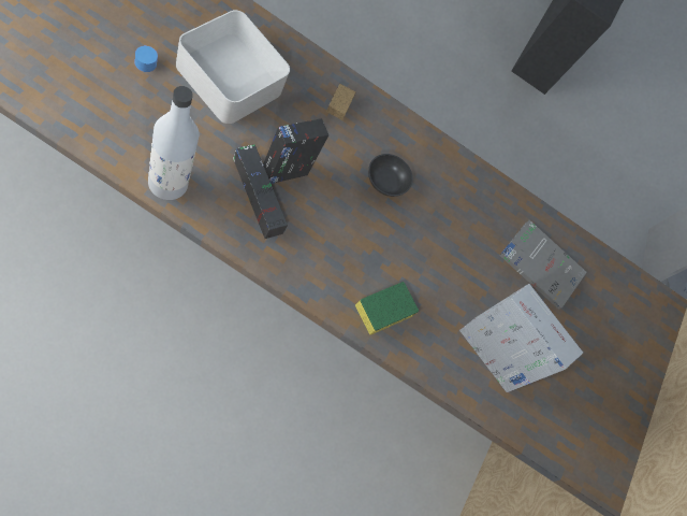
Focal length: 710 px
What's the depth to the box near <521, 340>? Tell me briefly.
4.3 ft or so.
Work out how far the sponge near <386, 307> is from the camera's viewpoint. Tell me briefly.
About 4.5 ft from the camera.
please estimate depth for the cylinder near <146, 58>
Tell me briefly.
It's about 4.7 ft away.
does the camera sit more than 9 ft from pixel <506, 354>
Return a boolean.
False
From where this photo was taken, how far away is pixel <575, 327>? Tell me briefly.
I'd estimate 5.0 ft.
